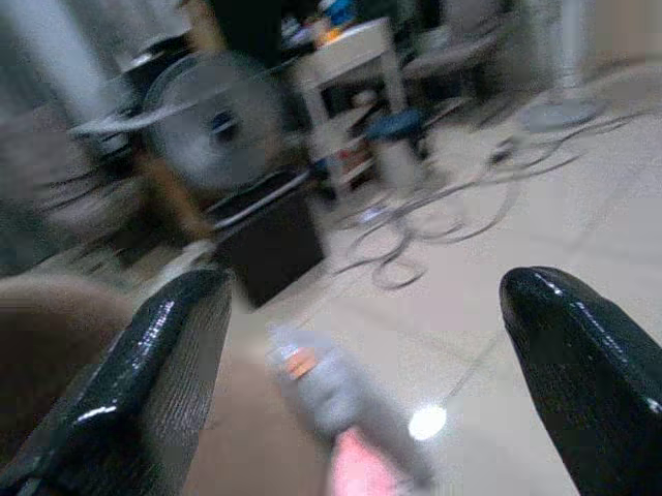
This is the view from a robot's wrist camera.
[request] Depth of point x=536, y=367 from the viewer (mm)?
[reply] 89 millimeters
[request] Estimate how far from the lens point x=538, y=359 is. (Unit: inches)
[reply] 3.4 inches
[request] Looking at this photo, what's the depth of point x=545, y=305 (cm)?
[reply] 8.3 centimeters
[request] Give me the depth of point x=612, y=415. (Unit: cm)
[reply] 6.4 centimeters
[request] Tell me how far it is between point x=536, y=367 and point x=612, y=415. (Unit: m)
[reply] 0.025 meters
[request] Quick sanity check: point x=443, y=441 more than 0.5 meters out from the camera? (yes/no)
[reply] Yes
